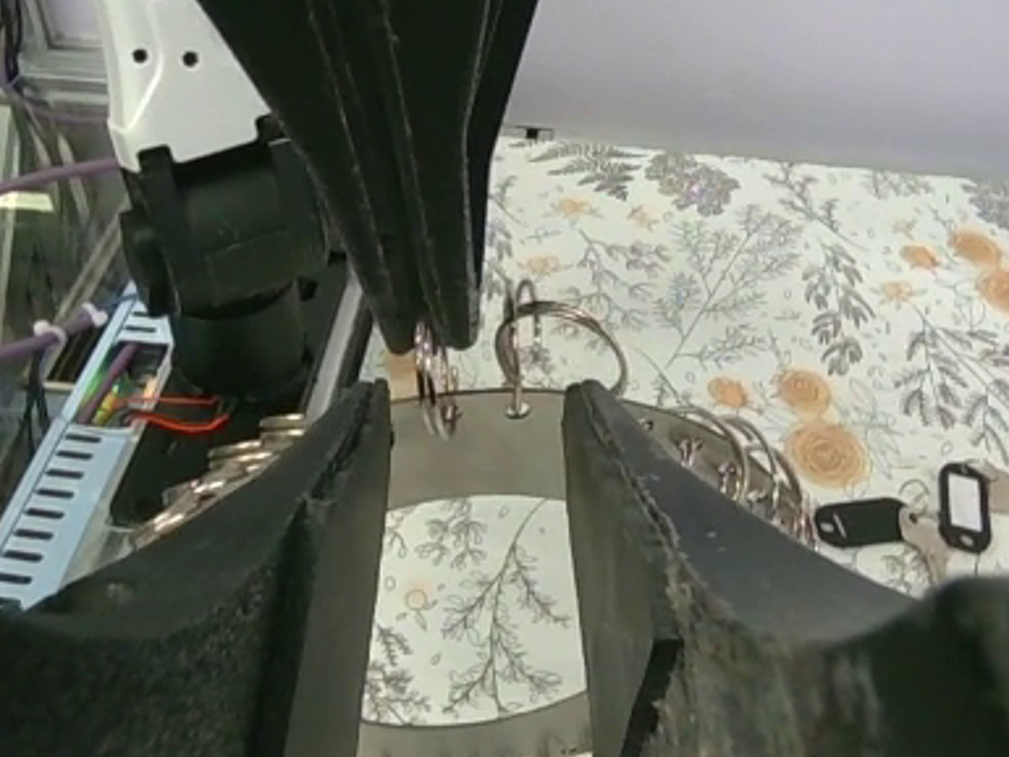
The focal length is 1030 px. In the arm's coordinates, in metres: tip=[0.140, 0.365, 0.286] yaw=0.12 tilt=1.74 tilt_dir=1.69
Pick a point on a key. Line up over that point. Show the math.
Key: pixel (921, 530)
Going straight down, the gripper lands at: (478, 401)
Gap right in the image: about 0.204 m
Gap up in the image: about 0.175 m (measured parallel to the ground, though from here the point appears below the landing spot)
Image right, in the arm's axes = (cos(yaw), sin(yaw)) = (cos(0.12), sin(0.12)) = (0.993, 0.120)
Image up, in the arm's axes = (-sin(yaw), cos(yaw)) = (-0.120, 0.993)
Move = gap right * image right + gap up * image up = 0.204 * (0.993, 0.120) + 0.175 * (-0.120, 0.993) = (0.182, 0.198) m
New position = tip + move = (0.140, 0.365) + (0.182, 0.198) = (0.322, 0.563) m
Length of the move = sqrt(0.182^2 + 0.198^2) = 0.269 m
Lined up to begin with (within 0.02 m)? 0.269 >= 0.02, so no
